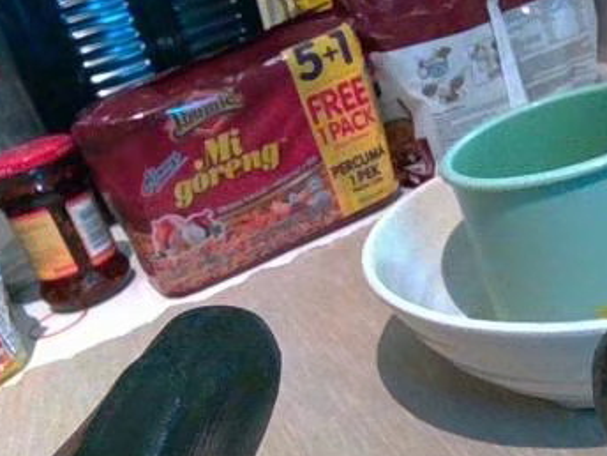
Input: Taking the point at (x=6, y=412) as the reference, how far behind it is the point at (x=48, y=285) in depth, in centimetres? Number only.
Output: 9.5
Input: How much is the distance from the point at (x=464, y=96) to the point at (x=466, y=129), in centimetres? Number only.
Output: 2.1
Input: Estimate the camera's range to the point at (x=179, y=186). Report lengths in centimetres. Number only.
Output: 42.9
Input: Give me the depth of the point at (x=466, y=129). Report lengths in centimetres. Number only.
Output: 45.7
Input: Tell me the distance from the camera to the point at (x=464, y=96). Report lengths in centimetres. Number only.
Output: 45.0
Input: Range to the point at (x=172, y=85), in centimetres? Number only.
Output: 43.6
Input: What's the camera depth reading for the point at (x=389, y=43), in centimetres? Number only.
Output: 44.8
